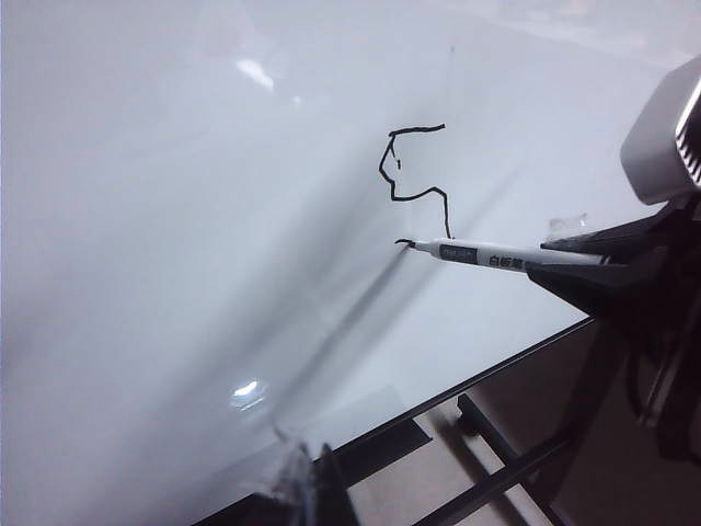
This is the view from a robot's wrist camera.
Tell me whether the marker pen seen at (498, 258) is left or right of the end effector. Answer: That's right.
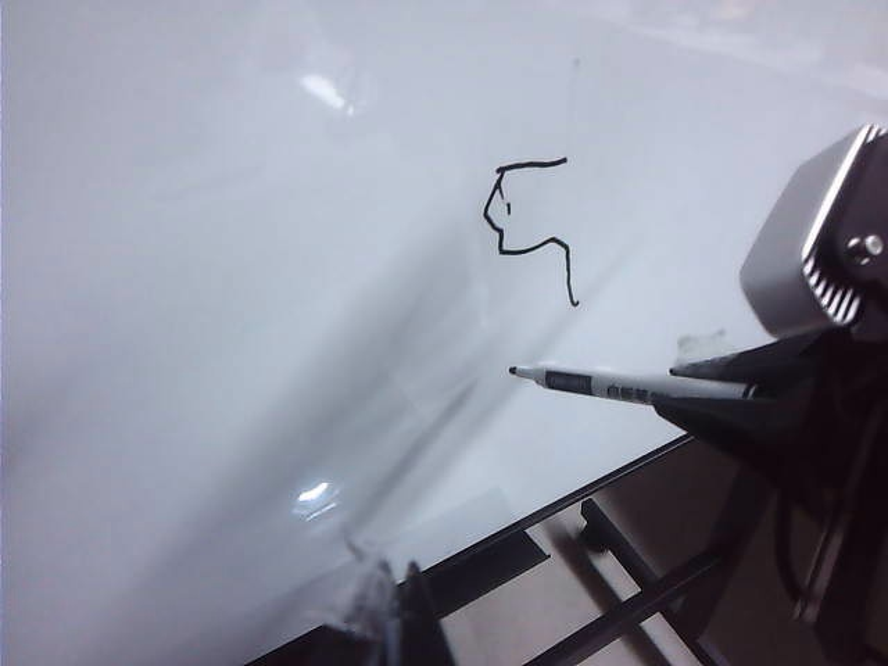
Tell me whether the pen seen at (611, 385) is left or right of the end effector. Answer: That's right.
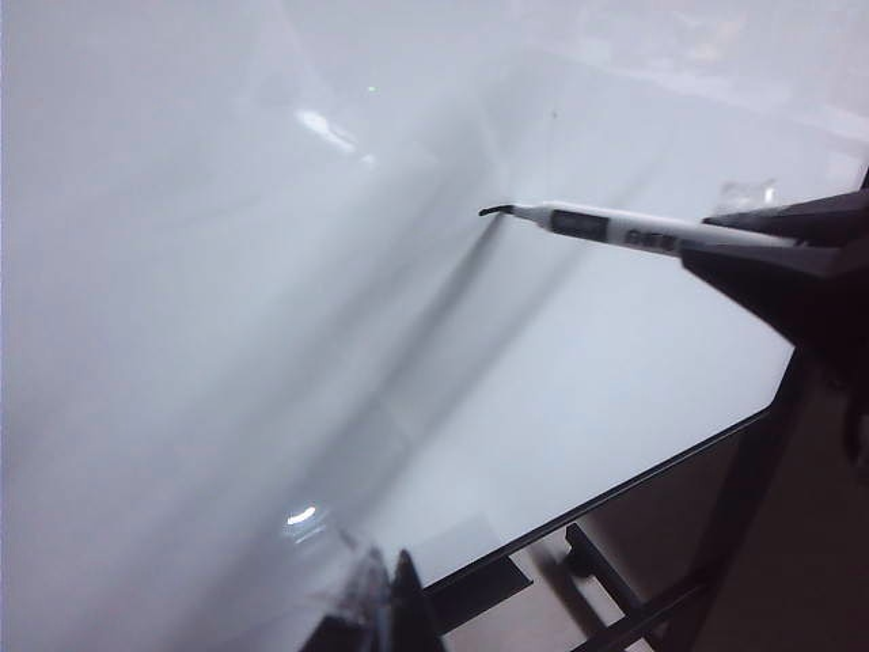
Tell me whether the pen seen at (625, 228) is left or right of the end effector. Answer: That's right.
